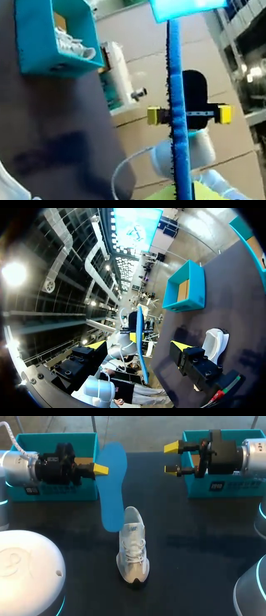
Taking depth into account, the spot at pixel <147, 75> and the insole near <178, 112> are 245 centimeters apart.
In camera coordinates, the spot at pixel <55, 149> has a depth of 54 centimeters.
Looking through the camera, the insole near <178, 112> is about 9 centimeters away.
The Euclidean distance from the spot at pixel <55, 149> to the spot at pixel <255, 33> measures 695 centimeters.
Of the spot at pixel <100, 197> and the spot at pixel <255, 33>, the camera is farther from the spot at pixel <255, 33>.
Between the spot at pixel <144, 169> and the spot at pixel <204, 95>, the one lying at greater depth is the spot at pixel <144, 169>.
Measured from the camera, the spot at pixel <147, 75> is 251 centimeters away.
